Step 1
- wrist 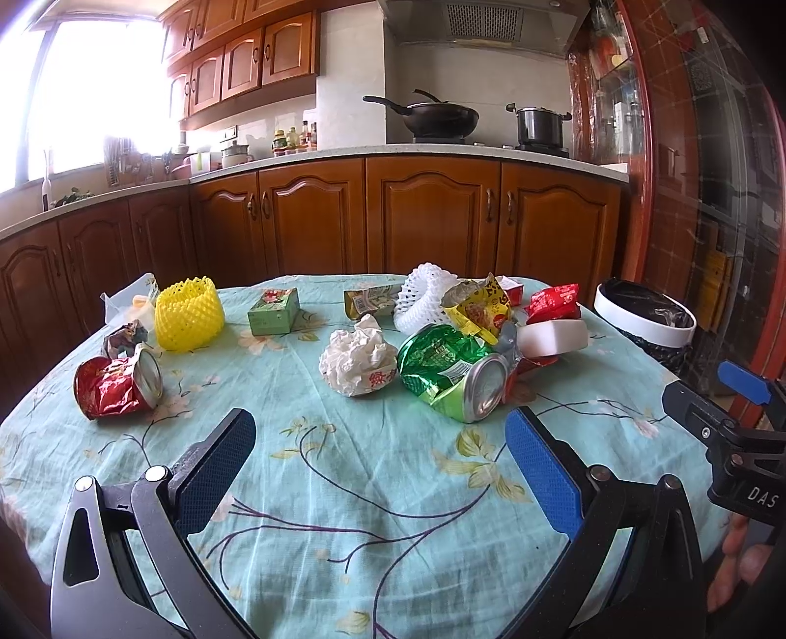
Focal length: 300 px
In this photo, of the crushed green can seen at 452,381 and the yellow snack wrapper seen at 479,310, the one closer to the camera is the crushed green can.
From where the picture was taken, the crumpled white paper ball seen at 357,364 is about 9.2 inches away.
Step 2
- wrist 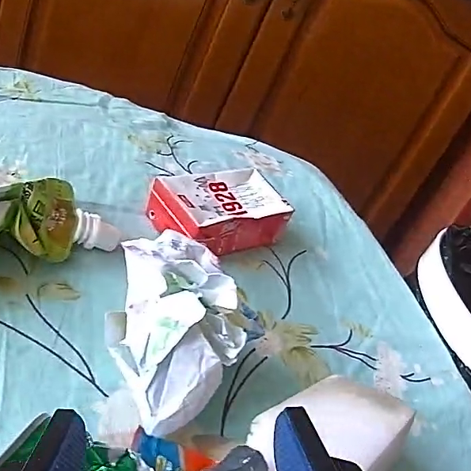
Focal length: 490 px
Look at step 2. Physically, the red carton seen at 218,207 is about 3.7 inches in length.
